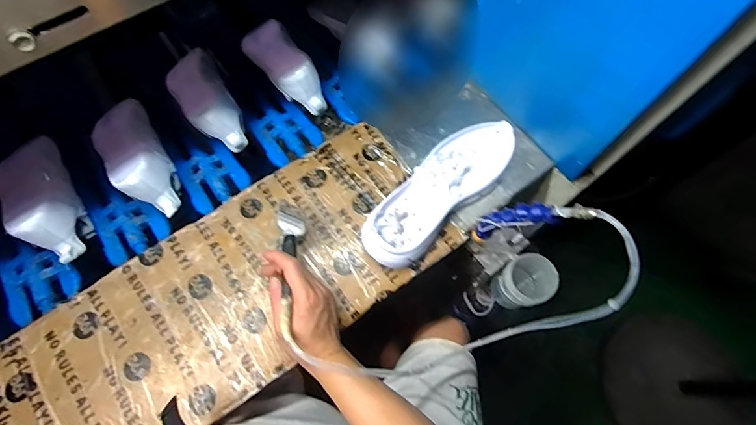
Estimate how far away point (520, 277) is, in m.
0.63
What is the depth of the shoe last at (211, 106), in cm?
68.6
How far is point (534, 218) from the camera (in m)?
0.52
